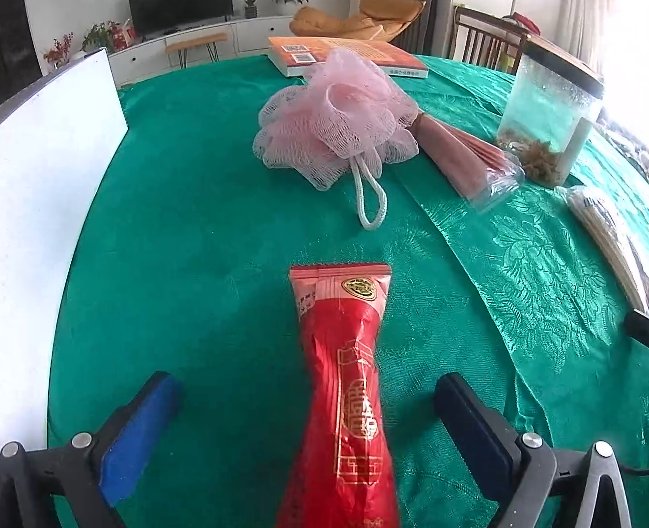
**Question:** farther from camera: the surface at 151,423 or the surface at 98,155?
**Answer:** Between the surface at 151,423 and the surface at 98,155, the one lying at greater depth is the surface at 98,155.

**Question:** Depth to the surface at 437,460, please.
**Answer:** The surface at 437,460 lies at roughly 9.1 centimetres from the camera.

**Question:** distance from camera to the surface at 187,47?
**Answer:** The distance from the camera to the surface at 187,47 is 177.6 centimetres.

